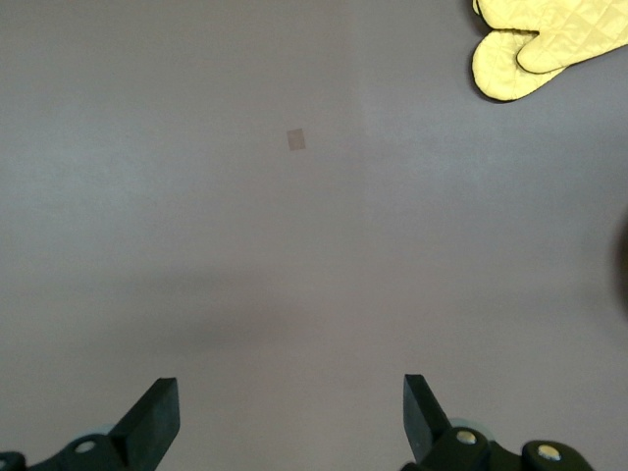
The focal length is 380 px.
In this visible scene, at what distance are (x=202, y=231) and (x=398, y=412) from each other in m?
0.419

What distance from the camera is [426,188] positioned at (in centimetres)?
56.0

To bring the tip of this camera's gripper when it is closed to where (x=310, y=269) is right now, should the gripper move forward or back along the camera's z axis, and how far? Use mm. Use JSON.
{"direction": "forward", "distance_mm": 414}

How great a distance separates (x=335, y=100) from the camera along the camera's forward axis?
21.66 inches

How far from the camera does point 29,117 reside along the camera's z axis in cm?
56.6

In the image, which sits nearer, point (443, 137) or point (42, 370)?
point (443, 137)

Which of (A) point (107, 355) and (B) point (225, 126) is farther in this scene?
(A) point (107, 355)

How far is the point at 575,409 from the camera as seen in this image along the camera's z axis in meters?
0.592

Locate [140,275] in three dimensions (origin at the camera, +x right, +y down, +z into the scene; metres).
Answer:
(-0.274, 0.055, 0.589)

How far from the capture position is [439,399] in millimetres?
597

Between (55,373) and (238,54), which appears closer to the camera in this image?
(238,54)

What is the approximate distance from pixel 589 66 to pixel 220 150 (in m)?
0.541

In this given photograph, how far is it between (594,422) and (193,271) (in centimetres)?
66.9

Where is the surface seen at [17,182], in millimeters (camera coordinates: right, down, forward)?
(-459, -89, 577)

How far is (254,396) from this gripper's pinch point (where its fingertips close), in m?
0.488

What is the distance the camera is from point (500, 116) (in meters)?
0.545

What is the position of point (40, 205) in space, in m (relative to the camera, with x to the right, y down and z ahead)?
(-0.426, -0.053, 0.581)

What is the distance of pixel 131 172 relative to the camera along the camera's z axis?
0.571 metres

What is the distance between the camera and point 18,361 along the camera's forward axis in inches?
24.07

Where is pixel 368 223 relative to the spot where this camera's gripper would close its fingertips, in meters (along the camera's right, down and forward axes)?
(0.087, -0.087, 0.404)

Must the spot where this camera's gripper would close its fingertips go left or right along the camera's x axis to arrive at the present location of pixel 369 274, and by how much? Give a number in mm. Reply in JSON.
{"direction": "right", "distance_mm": 90}

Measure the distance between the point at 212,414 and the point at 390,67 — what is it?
601mm

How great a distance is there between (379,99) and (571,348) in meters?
0.480

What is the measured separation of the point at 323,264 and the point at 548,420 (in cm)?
43.4

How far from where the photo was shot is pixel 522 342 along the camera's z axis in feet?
1.912
